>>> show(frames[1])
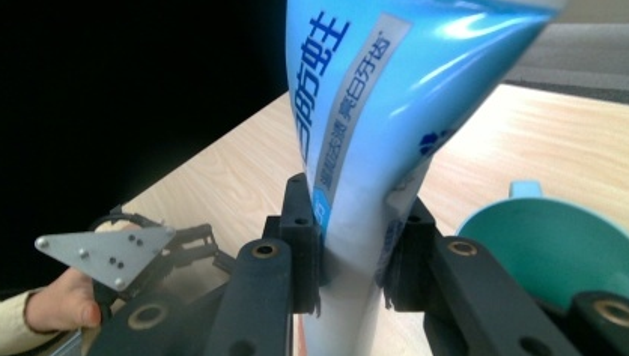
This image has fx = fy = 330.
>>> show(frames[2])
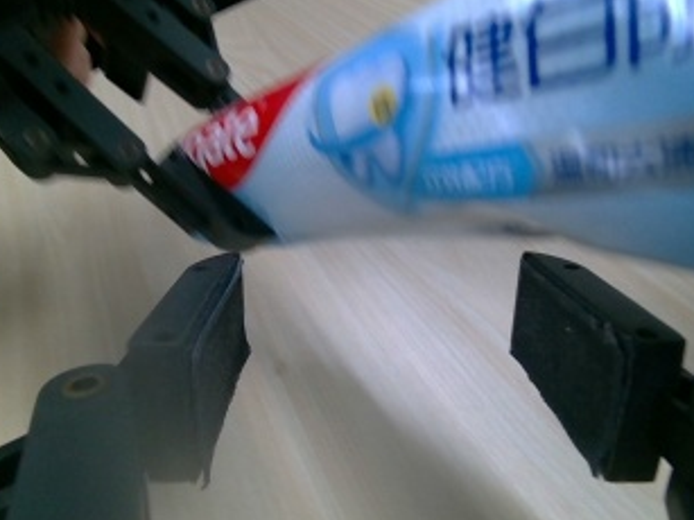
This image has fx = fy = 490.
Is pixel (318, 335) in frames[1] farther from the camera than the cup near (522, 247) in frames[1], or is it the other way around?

the cup near (522, 247) in frames[1]

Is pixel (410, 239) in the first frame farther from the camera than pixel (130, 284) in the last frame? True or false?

false

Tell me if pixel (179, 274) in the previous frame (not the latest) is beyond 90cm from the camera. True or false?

false

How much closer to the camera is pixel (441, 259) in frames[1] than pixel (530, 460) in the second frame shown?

9.0cm

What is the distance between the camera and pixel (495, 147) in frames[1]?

approximately 36.4cm

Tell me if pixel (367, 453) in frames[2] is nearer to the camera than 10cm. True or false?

false

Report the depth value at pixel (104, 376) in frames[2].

approximately 6.8cm

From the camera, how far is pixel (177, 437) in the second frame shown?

approximately 7.3cm

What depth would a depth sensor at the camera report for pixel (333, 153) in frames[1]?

approximately 6.7cm

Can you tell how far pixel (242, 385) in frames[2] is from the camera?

approximately 20.2cm

